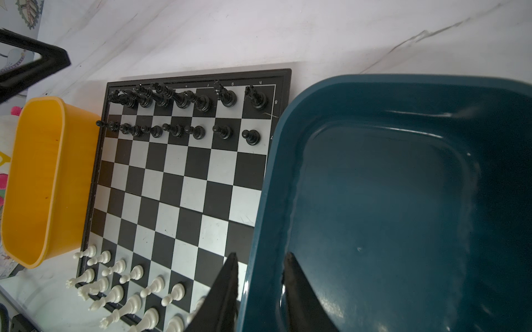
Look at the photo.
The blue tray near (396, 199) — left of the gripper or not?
no

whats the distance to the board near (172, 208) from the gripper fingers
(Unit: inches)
7.0

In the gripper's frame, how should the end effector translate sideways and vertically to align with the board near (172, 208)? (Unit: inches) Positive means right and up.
-4.2, -2.9

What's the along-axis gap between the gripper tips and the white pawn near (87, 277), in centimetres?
11.3

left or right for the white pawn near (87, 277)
left

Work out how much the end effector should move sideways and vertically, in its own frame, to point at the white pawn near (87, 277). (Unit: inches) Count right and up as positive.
-10.0, -7.4

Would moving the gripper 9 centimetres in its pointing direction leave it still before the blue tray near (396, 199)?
no

